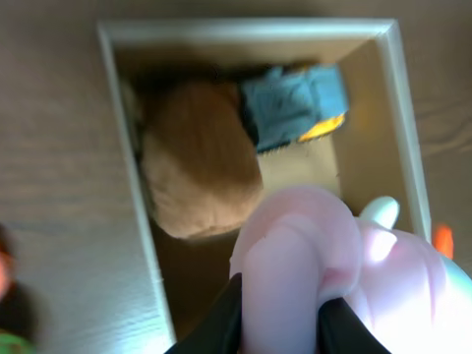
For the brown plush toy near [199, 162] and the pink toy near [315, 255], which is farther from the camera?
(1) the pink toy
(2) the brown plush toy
(2) the brown plush toy
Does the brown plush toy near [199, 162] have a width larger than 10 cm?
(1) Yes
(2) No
(2) No
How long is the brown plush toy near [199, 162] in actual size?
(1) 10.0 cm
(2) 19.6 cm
(1) 10.0 cm
